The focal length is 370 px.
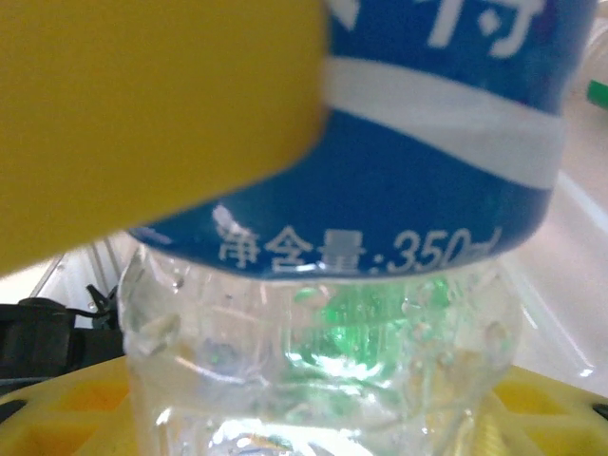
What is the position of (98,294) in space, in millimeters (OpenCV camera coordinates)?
(-288, 95, 524)

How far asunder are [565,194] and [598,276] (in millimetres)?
53

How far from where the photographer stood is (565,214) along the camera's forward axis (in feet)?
0.735

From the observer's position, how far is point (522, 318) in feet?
0.724

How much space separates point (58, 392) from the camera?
66 millimetres

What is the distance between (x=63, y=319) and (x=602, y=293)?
1.410 ft

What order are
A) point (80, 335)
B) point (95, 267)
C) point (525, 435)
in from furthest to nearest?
point (95, 267)
point (80, 335)
point (525, 435)

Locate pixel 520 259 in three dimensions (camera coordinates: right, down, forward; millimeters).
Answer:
(136, 20, 231)

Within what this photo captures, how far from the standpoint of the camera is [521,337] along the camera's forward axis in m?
0.218

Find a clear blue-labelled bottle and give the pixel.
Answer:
(380, 190)

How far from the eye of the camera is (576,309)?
20.7 cm

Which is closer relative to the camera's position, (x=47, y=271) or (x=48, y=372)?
(x=48, y=372)

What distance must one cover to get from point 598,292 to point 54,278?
2.406ft

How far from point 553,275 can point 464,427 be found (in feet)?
0.622

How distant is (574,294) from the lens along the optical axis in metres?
0.210

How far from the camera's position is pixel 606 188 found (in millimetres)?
216

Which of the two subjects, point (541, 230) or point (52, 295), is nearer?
point (541, 230)

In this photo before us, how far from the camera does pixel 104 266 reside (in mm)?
545
